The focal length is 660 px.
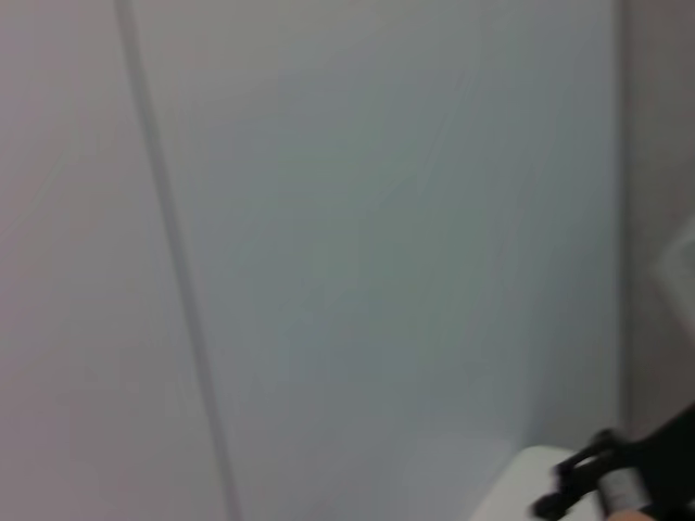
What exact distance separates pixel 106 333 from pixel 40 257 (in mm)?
52

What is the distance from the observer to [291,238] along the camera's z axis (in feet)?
1.41

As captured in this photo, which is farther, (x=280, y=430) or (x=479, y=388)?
(x=479, y=388)

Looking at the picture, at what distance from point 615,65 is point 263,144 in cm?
61.4

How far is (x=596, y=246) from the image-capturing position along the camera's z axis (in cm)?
86.1

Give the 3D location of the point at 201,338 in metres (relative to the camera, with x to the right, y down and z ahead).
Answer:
(-0.080, 0.043, 0.381)

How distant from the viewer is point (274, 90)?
40.2 centimetres

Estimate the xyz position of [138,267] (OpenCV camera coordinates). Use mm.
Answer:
(-105, 2, 346)

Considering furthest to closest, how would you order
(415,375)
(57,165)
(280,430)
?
(415,375) > (280,430) > (57,165)

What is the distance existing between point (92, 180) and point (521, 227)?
1.568 ft

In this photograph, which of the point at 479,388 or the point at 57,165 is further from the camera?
the point at 479,388

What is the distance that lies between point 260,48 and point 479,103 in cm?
26.2

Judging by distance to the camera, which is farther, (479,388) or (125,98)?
(479,388)

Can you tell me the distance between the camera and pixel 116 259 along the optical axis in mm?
336

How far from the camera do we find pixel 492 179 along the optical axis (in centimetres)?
62.6

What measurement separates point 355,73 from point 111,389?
10.27 inches

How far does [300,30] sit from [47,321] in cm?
22.8

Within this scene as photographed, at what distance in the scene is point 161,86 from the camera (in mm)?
344

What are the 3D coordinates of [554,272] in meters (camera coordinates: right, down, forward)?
(0.246, 0.011, 0.765)

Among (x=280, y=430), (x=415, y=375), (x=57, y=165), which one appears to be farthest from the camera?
(x=415, y=375)

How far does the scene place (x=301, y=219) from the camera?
0.43 m

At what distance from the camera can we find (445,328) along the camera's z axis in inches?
23.35

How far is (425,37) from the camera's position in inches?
20.23
